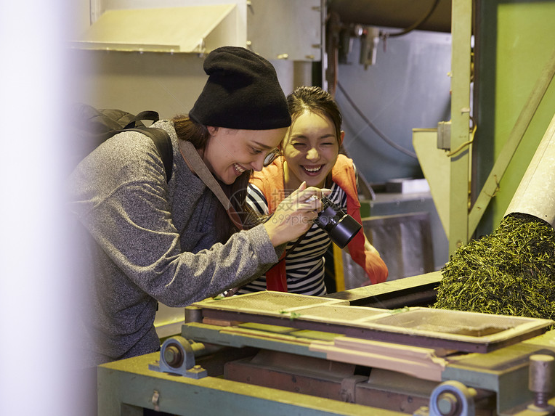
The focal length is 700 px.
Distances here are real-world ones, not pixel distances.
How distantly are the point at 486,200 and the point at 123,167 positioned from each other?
1734mm

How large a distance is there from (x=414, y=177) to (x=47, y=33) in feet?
13.6

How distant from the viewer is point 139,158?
1214 millimetres

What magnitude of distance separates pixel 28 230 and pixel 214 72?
1.42 ft

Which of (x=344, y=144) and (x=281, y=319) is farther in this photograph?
(x=344, y=144)

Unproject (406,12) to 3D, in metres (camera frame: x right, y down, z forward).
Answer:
(0.74, -1.12, 3.98)

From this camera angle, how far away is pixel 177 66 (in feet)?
8.75

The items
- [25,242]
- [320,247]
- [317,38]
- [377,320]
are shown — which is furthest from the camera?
[317,38]

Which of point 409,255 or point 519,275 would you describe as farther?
point 409,255

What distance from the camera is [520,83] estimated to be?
8.35ft

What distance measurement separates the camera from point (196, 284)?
1167 mm

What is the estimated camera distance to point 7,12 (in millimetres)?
1002

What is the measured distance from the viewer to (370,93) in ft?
15.3

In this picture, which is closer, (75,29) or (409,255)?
(75,29)

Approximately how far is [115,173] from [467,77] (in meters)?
1.78

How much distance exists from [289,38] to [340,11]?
0.83 metres

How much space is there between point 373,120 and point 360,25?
764 millimetres

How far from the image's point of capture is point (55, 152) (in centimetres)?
121

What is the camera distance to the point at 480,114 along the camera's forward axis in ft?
8.64

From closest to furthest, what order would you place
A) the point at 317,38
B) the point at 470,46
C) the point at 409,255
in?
the point at 470,46, the point at 317,38, the point at 409,255

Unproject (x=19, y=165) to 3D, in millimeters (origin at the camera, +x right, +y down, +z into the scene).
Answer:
(-399, -66, 1079)

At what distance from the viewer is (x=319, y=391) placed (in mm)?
985

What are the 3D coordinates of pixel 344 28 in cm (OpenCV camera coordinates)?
(40, -105, 409)
